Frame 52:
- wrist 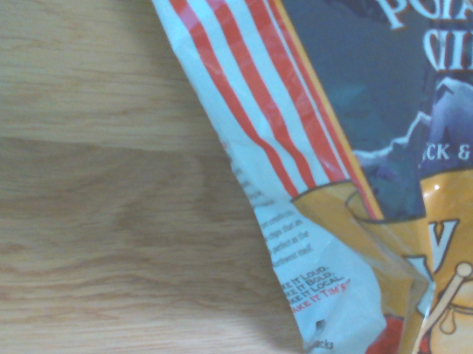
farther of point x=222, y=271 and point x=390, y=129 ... point x=222, y=271
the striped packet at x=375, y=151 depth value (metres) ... 0.109
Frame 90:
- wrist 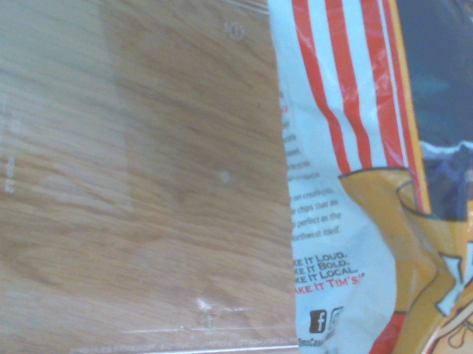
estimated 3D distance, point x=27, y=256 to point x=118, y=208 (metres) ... 0.033
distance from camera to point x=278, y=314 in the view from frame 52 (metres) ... 0.169
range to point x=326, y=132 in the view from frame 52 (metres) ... 0.112
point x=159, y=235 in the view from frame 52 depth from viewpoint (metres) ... 0.152
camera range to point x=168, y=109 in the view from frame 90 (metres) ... 0.195
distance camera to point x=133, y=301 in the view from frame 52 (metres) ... 0.150
